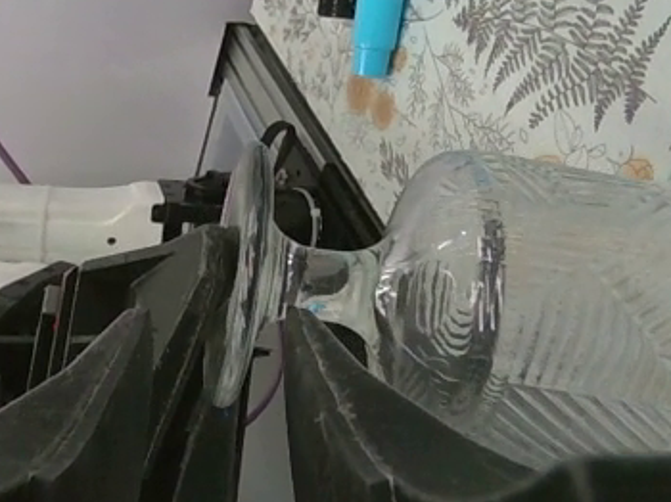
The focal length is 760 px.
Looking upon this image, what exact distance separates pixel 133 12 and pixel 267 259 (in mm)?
687

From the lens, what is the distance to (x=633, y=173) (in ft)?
1.211

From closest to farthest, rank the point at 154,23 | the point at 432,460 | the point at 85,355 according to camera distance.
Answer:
the point at 432,460, the point at 85,355, the point at 154,23

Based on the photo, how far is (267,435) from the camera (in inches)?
28.63

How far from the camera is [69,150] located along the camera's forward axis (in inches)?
33.71

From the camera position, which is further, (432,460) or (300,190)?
(300,190)

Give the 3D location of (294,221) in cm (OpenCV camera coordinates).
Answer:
(-3.4, -2.4, 60.5)

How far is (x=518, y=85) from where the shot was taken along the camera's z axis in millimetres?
435

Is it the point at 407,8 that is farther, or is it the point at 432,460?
the point at 407,8

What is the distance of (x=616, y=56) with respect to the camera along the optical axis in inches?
14.82

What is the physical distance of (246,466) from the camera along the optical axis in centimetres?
77.7

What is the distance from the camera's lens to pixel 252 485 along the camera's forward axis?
76.0 cm

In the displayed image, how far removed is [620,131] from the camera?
374mm

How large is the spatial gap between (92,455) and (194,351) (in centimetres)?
9.8

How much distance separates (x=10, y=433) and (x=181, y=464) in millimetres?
124

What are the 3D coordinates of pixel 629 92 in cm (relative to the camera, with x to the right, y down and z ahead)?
(13.5, -7.4, 37.0)

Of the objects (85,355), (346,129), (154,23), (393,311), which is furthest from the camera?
(154,23)

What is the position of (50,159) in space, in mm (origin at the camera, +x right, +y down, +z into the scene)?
(-337, -108, 854)

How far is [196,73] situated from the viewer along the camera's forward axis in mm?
852

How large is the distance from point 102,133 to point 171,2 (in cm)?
17.8

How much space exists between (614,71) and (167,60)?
1.857ft

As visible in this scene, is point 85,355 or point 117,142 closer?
point 85,355

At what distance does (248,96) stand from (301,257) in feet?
2.114
